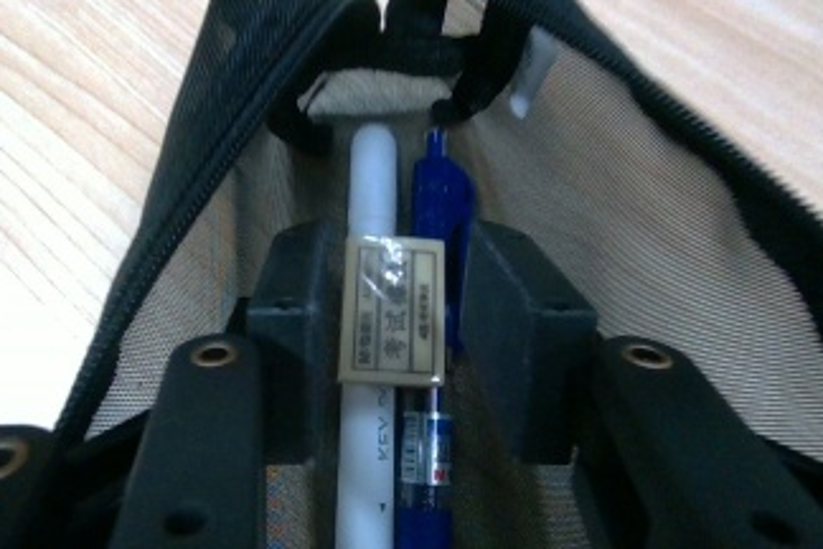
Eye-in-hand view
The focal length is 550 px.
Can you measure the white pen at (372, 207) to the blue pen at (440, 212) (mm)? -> 16mm
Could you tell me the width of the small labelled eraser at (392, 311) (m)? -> 0.018m
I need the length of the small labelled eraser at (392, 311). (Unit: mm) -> 28mm
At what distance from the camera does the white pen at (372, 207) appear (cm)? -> 12.4cm
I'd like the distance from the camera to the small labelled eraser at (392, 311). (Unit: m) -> 0.098m
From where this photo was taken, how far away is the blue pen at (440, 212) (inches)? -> 5.0in
